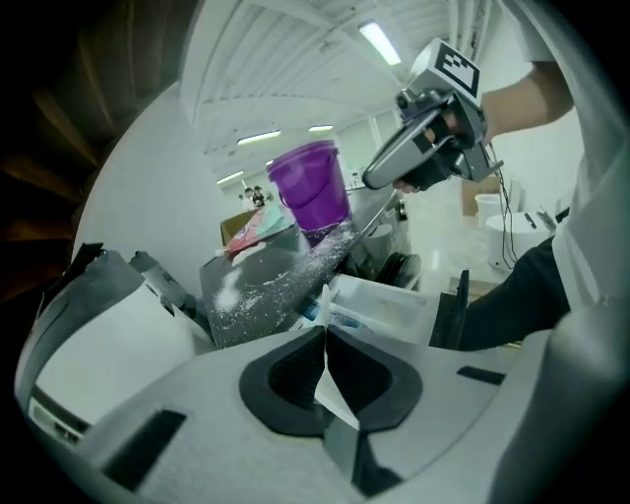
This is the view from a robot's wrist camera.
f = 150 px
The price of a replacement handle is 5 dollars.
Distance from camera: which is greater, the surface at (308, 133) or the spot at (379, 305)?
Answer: surface at (308, 133)
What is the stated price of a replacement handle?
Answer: 5 dollars
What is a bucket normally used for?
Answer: Holding and carrying liquids or loose materials
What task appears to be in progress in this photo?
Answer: Someone appears to be using hand-held grippers to clean up white debris scattered on a dark surface.
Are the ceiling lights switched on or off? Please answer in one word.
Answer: On
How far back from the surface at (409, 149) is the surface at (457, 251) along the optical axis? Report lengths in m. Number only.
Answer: 1.28
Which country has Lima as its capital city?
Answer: Peru
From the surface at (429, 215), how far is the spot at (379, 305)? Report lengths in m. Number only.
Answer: 2.77
